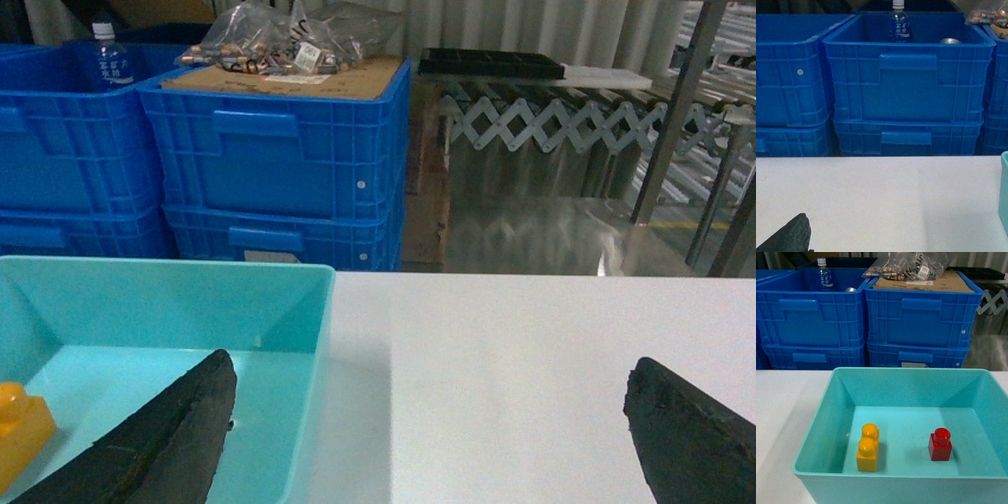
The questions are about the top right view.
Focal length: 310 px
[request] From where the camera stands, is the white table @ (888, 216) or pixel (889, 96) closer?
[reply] white table @ (888, 216)
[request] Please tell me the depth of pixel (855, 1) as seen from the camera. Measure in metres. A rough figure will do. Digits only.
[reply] 1.45
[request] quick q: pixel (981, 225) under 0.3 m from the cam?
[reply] no
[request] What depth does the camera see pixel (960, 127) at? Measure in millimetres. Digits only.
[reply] 612
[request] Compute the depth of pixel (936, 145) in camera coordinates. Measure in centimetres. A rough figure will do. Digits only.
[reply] 63
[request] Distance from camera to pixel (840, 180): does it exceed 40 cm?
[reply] yes
